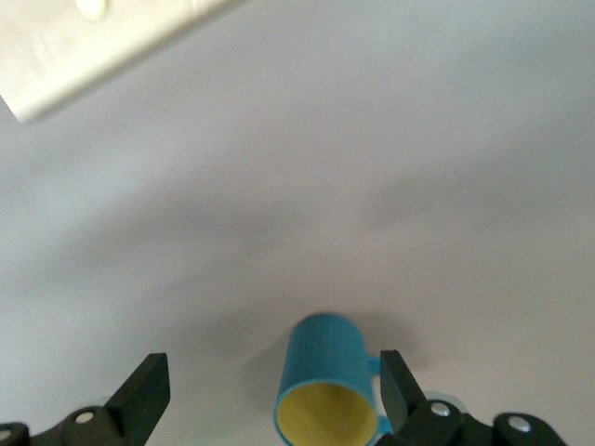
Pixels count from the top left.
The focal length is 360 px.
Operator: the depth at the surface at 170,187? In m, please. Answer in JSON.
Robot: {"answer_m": 0.318}
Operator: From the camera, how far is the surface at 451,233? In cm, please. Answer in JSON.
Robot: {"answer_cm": 31.9}
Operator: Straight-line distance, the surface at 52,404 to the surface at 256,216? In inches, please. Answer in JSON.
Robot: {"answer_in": 13.0}
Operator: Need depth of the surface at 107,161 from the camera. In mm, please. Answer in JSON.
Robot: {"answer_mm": 314}
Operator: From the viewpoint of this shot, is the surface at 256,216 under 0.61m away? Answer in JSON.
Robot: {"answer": true}
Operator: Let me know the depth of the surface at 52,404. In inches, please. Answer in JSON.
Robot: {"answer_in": 15.9}
